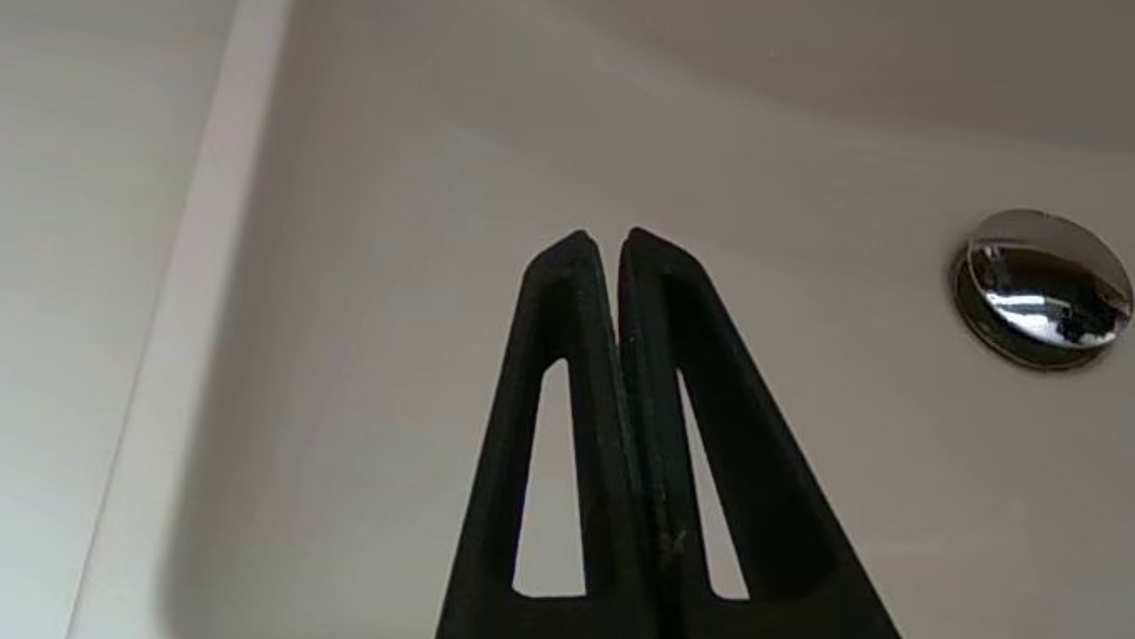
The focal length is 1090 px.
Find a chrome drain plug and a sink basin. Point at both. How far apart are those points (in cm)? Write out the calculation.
Chrome drain plug: pixel (1042, 291), depth ≈ 42.7 cm
Sink basin: pixel (783, 32), depth ≈ 44.7 cm
Gap across the image ≈ 14.6 cm
Depth gap = 44.7 − 42.7 = 2.0 cm
Total distance = √(gap across the image² + depth gap²) = √(14.6² + 2.0²) = 14.7 cm
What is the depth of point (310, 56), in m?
0.335
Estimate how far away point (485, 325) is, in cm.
36.7
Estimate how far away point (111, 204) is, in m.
0.353
